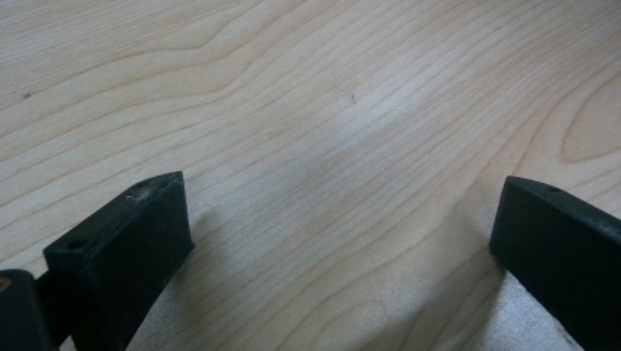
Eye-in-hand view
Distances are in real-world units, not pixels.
The vector from the point at (x=296, y=151) to the point at (x=173, y=282) has a length of 6 cm.
The vector from the point at (x=476, y=319) to the point at (x=541, y=220) has a length of 4 cm.
The vector from the point at (x=164, y=291) to the point at (x=343, y=179) has a length of 6 cm.
Of the two, the point at (x=541, y=220) and the point at (x=343, y=179), the farther is the point at (x=343, y=179).
In this image, the depth of the point at (x=296, y=151) is roughly 11 cm.
Between the point at (x=476, y=319) and the point at (x=349, y=89), the lens is nearest to the point at (x=476, y=319).
From the lens, the point at (x=164, y=291) is about 9 cm away.
